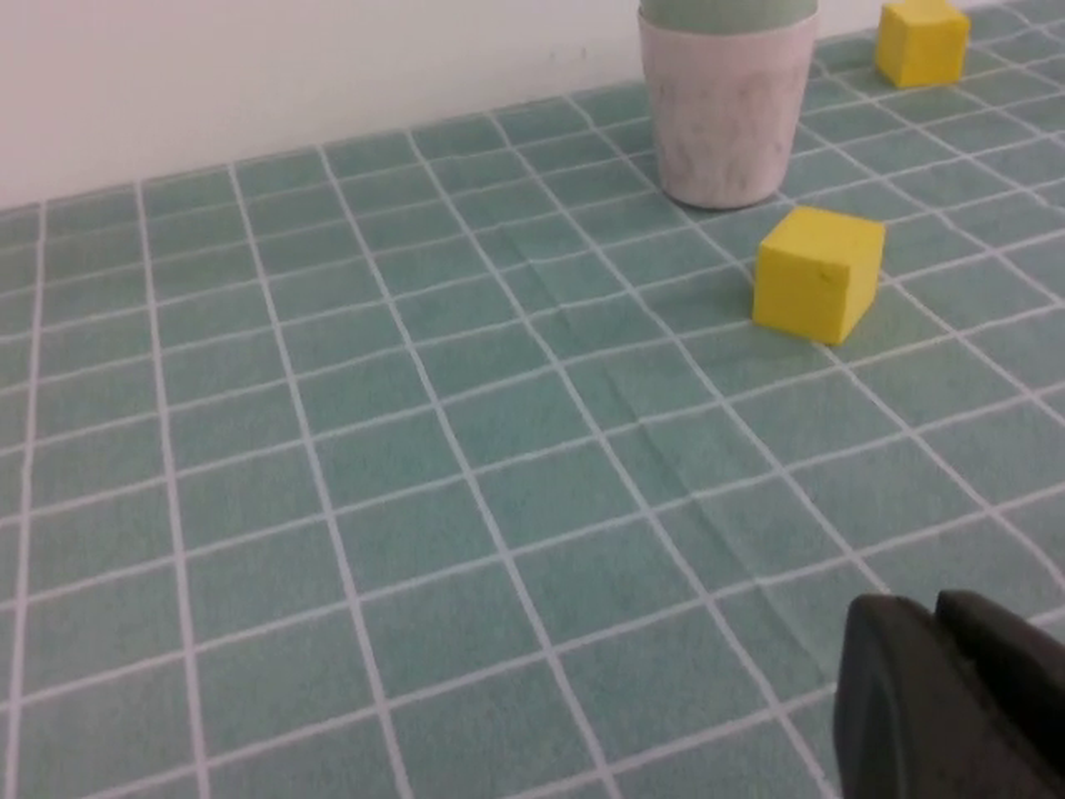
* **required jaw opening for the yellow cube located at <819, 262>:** 2.0 inches
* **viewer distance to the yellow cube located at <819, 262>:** 15.0 inches
